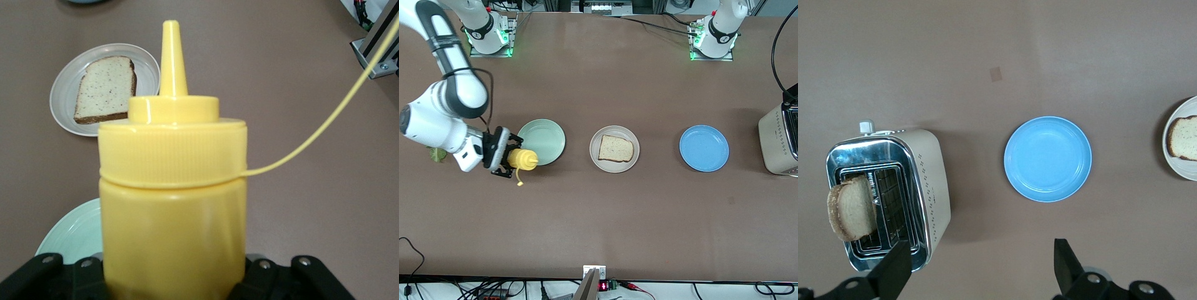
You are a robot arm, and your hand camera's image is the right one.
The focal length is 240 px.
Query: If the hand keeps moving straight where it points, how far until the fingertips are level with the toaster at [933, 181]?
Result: Still 30.1 centimetres.
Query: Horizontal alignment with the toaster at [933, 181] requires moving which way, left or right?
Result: Looks like left.
